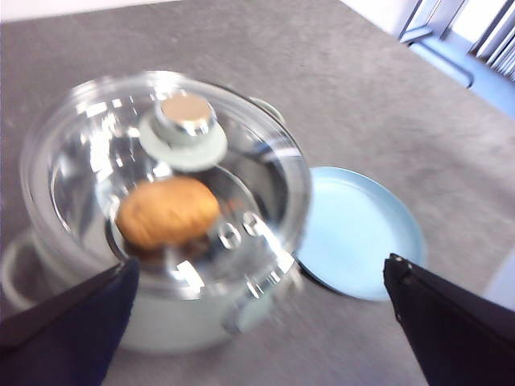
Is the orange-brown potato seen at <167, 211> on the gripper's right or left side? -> Left
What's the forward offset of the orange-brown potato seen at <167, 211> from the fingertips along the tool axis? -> About 7.5 in
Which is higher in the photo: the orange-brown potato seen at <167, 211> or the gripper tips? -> The orange-brown potato seen at <167, 211>
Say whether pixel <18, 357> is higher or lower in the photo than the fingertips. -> Lower
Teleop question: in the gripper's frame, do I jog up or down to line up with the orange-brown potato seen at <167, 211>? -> Down
